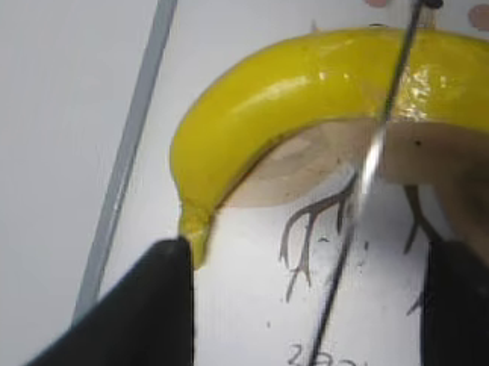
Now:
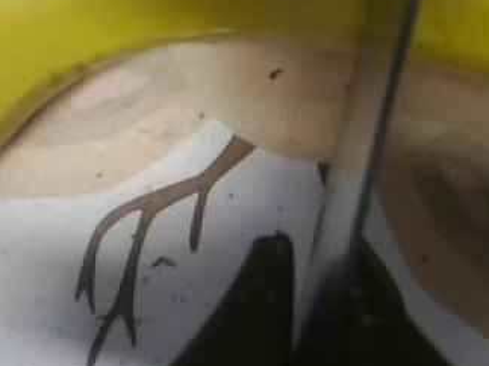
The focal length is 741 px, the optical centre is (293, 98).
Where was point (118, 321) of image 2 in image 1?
[301, 273]
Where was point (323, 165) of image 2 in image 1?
[406, 187]
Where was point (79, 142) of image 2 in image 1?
[277, 177]
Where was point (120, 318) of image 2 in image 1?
[302, 271]
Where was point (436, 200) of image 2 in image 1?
[472, 203]
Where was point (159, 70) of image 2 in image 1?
[316, 137]
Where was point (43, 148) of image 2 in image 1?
[259, 181]
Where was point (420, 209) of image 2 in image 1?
[462, 209]
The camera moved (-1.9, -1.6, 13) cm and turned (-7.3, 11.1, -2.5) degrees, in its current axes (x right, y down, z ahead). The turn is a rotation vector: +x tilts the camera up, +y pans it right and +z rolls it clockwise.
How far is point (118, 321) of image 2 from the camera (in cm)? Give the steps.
Match in image 1: (301, 273)
Lens distortion: small
Corrected for the turn = (301, 273) rotated by (7.3, -11.1, 2.5) degrees = (152, 175)
Disparity in y = 175 - 321 = -146 px
Pixels from centre = 175 - 98 = 77 px
Depth = (focal length * move down - pixels from centre * move ahead) / disparity = (741 * (-1.6) - 77 * 13) / (-146) = (-1185.6 - 1001) / (-146) = -2186.6 / (-146) = 15.0 cm
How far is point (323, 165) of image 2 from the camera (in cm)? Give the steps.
Match in image 1: (406, 187)
Lens distortion: small
Corrected for the turn = (406, 187) rotated by (7.3, -11.1, 2.5) degrees = (259, 93)
Disparity in y = 93 - 165 = -72 px
Pixels from centre = 93 - 98 = -5 px
Depth = (focal length * move down - pixels from centre * move ahead) / disparity = (741 * (-1.6) - (-5) * 13) / (-72) = (-1185.6 - (-65)) / (-72) = -1120.6 / (-72) = 15.6 cm
